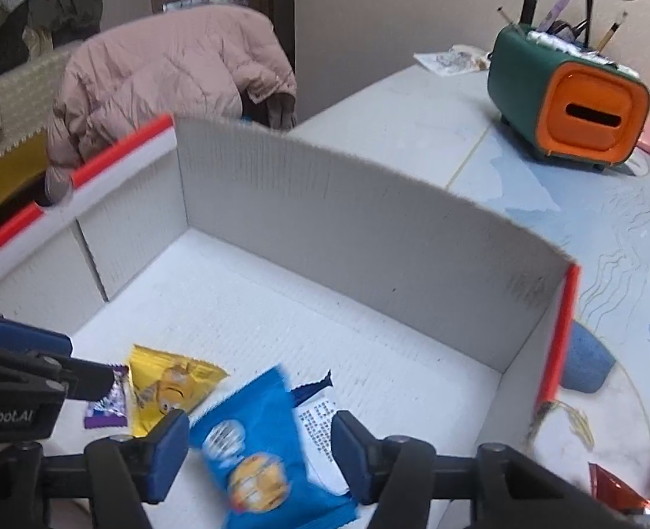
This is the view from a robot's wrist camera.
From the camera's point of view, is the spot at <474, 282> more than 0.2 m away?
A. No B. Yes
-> B
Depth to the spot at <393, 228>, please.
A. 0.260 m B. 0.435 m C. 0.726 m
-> A
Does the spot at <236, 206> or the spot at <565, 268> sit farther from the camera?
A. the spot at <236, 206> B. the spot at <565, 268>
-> A
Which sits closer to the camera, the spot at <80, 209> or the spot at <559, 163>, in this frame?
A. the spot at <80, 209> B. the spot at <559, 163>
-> A
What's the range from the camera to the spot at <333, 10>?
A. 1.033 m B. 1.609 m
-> A
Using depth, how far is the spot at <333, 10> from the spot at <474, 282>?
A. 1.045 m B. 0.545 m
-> A
